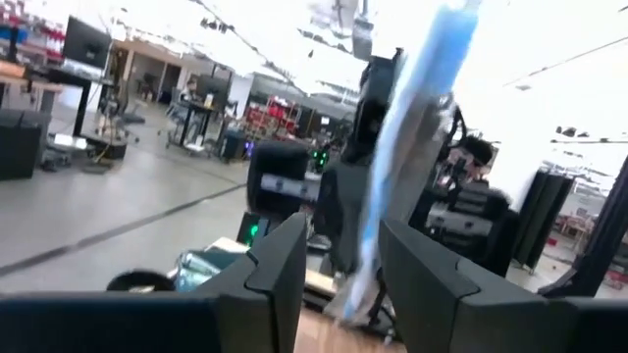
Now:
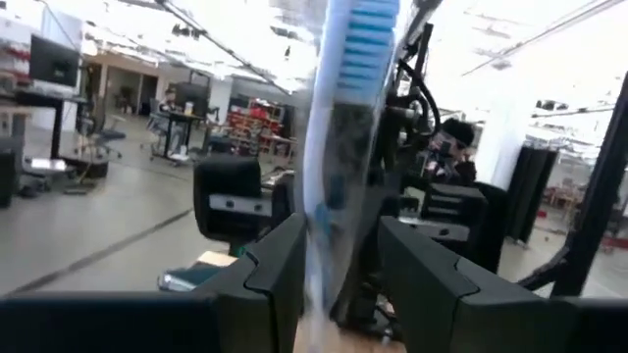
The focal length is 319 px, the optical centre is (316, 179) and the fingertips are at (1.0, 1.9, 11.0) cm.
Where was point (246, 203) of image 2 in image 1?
[294, 185]
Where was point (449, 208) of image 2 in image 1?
[476, 204]
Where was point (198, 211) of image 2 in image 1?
[250, 188]
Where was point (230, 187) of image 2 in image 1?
[279, 170]
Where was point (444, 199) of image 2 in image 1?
[471, 196]
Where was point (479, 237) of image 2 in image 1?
[495, 245]
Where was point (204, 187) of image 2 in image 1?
[258, 167]
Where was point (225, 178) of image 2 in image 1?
[276, 161]
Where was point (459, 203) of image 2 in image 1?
[485, 201]
